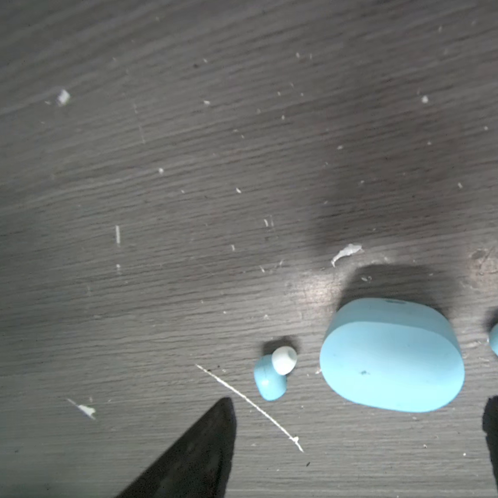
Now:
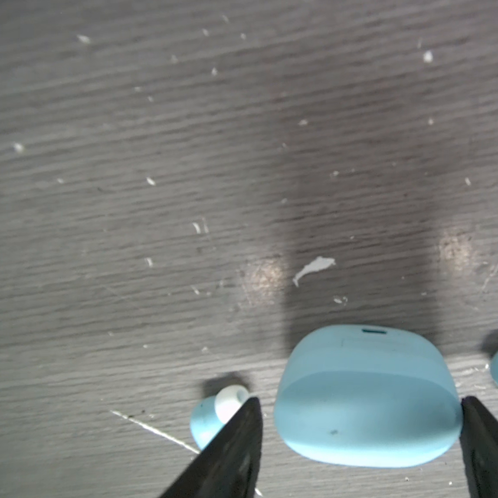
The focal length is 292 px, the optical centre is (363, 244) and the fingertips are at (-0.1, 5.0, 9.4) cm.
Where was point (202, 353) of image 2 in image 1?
[263, 319]
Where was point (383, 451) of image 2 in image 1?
[402, 393]
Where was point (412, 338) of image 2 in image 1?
[424, 307]
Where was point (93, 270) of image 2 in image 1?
[196, 253]
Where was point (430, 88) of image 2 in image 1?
[427, 120]
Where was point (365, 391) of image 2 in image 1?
[388, 341]
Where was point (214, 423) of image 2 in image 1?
[272, 374]
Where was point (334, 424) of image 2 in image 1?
[364, 365]
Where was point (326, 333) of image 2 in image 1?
[358, 303]
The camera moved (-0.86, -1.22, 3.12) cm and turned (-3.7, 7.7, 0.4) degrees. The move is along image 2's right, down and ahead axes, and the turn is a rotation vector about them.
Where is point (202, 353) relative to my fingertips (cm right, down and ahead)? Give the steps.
Same point in image 1: (263, 319)
Lens distortion: small
With the camera's turn undone = (263, 319) rotated by (3.7, -7.7, -0.4) degrees = (219, 304)
Shift in y = 304 - 353 = -49 px
Pixels from centre = 304 - 244 = 60 px
Depth = (focal length × move down - pixels from centre × move ahead) / shift = (292 × (-1.22) - 60 × 3.12) / (-49) = (-356.24 - 187.2) / (-49) = -543.44 / (-49) = 11.1 cm
Right of the camera ≈ -6.1 cm
Down from the camera ≈ 3.9 cm
Offset = (right, down, depth) - fingertips = (-6.1, 3.9, 11.1) - (-0.1, 5.0, 9.4) = (-6.0, -1.1, 1.7) cm
Between the fingers? no
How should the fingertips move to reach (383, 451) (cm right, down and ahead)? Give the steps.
Same point in image 1: (402, 393)
Lens distortion: small
With the camera's turn undone = (402, 393) rotated by (3.7, -7.7, -0.4) degrees = (363, 369)
Shift in y = 369 - 451 = -82 px
Pixels from centre = 369 - 244 = 125 px
Depth = (focal length × move down - pixels from centre × move ahead) / shift = (292 × (-1.22) - 125 × 3.12) / (-82) = (-356.24 - 390) / (-82) = -746.24 / (-82) = 9.1 cm
Right of the camera ≈ 0.6 cm
Down from the camera ≈ 6.0 cm
Offset = (right, down, depth) - fingertips = (0.6, 6.0, 9.1) - (-0.1, 5.0, 9.4) = (0.7, 1.0, -0.3) cm
Between the fingers? yes
